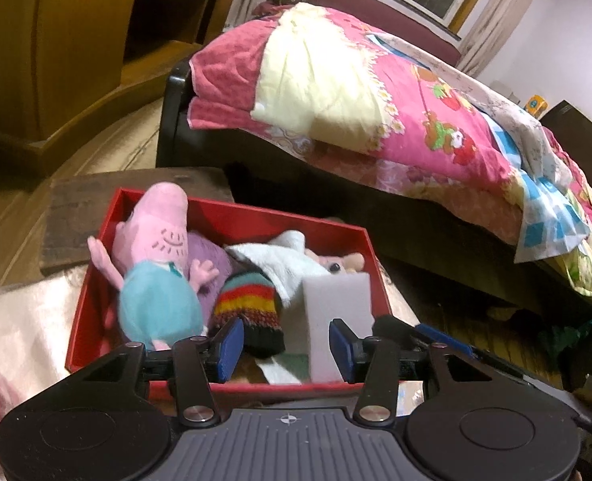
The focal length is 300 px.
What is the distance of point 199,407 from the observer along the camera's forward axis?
2.35 inches

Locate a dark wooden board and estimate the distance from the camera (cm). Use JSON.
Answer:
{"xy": [88, 198], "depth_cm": 31.9}

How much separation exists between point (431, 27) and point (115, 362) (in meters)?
3.147

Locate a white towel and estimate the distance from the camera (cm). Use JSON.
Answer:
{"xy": [277, 258], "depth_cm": 28.5}

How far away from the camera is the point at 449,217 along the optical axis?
51.0cm

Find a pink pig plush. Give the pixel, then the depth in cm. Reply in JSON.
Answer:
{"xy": [156, 266], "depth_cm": 21.8}

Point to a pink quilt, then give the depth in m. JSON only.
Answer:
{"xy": [368, 107], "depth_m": 0.371}

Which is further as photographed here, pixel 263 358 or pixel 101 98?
pixel 101 98

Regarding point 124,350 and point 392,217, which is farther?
point 392,217

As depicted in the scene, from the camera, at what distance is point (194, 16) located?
1018mm

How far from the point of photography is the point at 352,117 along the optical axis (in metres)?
0.372

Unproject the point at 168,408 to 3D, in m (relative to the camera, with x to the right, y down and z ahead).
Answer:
(-0.105, 0.138, 0.202)

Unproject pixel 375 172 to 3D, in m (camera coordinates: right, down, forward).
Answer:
(0.123, -0.106, 0.445)

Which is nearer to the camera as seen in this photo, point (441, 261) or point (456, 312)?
point (441, 261)

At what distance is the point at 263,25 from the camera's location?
42.8 centimetres

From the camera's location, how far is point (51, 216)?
27.9cm

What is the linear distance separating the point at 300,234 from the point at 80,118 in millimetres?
695

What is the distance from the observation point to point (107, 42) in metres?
0.526

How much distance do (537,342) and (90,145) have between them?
1865 mm

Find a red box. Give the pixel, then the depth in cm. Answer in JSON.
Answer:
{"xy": [224, 208], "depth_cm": 29.8}

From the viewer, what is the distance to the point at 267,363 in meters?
0.256

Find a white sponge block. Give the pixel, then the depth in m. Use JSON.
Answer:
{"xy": [337, 303], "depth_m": 0.253}

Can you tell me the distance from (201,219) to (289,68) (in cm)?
23.5
